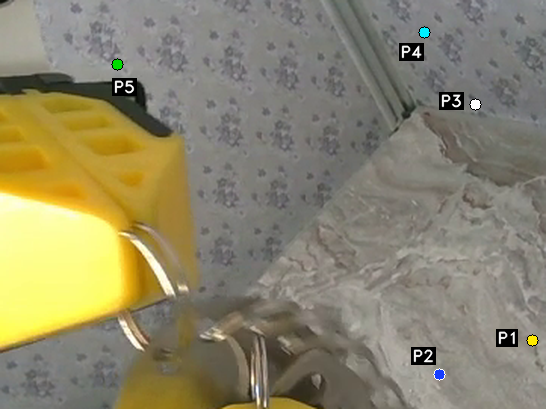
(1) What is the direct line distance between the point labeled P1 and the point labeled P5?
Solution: 53.4 cm
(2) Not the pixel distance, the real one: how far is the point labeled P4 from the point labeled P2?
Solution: 44.4 cm
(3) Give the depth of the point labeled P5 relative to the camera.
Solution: 69.3 cm
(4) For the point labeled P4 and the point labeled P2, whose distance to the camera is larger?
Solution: the point labeled P4
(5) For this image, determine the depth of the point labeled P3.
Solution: 81.6 cm
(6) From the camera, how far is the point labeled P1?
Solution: 54.6 cm
